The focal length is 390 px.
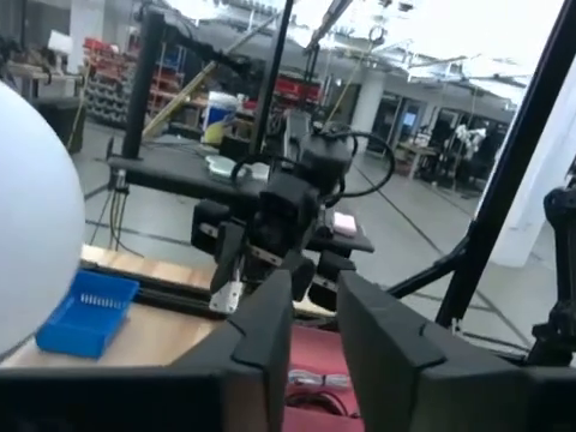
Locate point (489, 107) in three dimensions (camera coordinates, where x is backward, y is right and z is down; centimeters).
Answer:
(-439.9, 226.1, -122.4)

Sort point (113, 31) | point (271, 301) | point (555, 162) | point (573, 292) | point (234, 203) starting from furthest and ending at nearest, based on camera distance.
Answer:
point (113, 31) > point (555, 162) > point (234, 203) > point (573, 292) > point (271, 301)

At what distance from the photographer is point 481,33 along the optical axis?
13.128 feet

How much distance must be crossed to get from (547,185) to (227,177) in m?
3.336

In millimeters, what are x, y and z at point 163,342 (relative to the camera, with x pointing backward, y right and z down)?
(-639, -207, 211)

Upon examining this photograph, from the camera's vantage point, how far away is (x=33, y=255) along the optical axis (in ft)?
0.751

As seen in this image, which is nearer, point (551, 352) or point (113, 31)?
point (551, 352)

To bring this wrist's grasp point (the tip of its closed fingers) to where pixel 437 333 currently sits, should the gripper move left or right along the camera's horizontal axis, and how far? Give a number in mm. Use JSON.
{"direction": "right", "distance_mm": 19}

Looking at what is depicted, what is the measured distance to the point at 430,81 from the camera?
4378mm

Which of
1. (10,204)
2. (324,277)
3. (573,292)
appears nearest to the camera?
(10,204)

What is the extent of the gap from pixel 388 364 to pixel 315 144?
39.2 centimetres

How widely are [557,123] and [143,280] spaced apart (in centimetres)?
360.8

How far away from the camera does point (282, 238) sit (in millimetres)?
416

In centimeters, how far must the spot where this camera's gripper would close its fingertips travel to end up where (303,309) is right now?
67.9

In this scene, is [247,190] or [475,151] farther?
[475,151]

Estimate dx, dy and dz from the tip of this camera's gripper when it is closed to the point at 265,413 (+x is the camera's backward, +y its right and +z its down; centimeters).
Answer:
(5.9, -1.1, 0.6)

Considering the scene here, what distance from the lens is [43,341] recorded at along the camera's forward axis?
0.546m

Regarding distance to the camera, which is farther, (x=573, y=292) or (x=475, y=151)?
(x=475, y=151)

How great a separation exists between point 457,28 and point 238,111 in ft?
11.821

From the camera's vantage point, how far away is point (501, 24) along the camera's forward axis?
12.896 feet

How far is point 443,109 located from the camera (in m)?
4.478

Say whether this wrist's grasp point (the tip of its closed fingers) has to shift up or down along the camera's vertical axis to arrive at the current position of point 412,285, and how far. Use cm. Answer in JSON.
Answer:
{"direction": "down", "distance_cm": 11.0}

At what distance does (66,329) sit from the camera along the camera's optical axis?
0.539 m

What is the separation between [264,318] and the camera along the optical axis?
74 millimetres

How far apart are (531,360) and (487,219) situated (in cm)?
39.4

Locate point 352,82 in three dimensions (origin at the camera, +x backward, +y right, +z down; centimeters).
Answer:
(-443.6, 72.6, -152.3)

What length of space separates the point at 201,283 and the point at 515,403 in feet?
2.693
